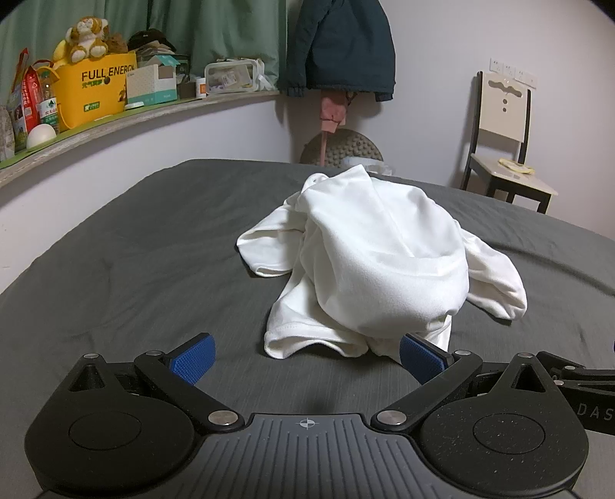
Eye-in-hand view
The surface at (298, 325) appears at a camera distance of 219 millimetres.
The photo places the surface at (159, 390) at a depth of 72 millimetres.
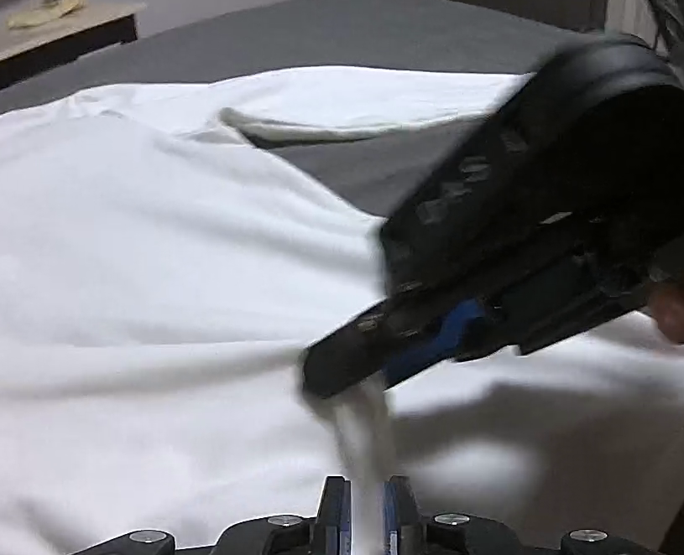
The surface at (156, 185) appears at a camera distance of 395 millimetres.
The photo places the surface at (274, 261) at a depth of 328 millimetres.
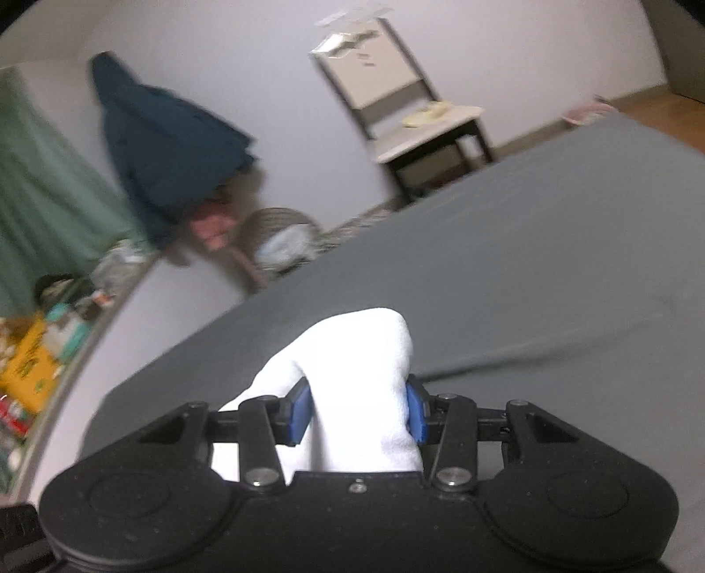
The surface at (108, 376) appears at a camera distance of 813 millimetres.
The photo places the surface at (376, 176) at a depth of 1495 millimetres.
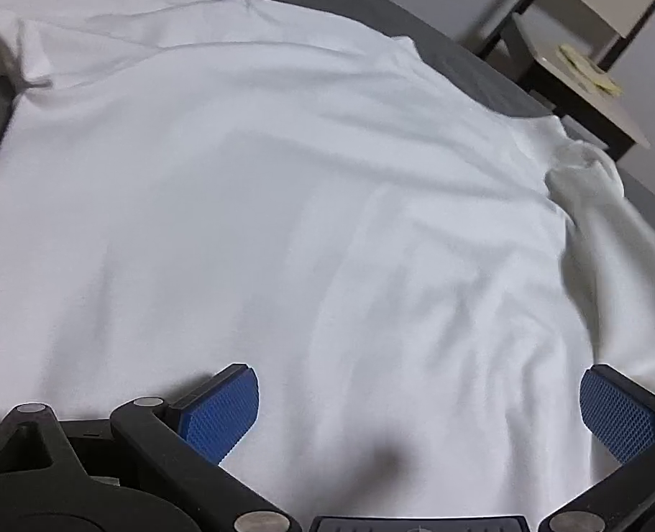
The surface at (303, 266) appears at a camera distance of 199 millimetres.
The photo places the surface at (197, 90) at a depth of 226 millimetres.
